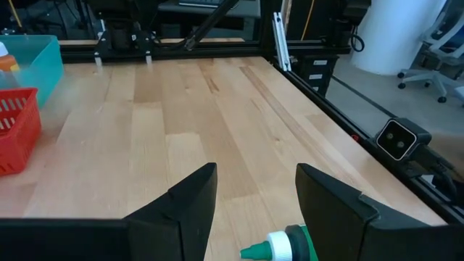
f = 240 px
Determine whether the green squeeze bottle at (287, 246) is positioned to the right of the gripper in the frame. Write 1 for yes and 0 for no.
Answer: 1
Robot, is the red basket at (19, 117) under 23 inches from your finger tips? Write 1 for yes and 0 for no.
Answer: 1
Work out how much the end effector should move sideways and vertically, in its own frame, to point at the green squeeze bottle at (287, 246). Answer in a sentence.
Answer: In the gripper's own frame, pointing the fingers straight at the green squeeze bottle at (287, 246) calls for a shift of 3.3 centimeters to the right and 9.7 centimeters down.
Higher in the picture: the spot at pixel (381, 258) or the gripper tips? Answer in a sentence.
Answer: The gripper tips are higher in the picture.
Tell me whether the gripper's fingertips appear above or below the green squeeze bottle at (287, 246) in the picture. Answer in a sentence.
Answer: In the picture, the gripper's fingertips are above the green squeeze bottle at (287, 246).
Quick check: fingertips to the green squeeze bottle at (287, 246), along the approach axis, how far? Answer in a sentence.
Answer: Projected onto the approach axis, the distance from the fingertips to the green squeeze bottle at (287, 246) comes to 5.1 centimeters.
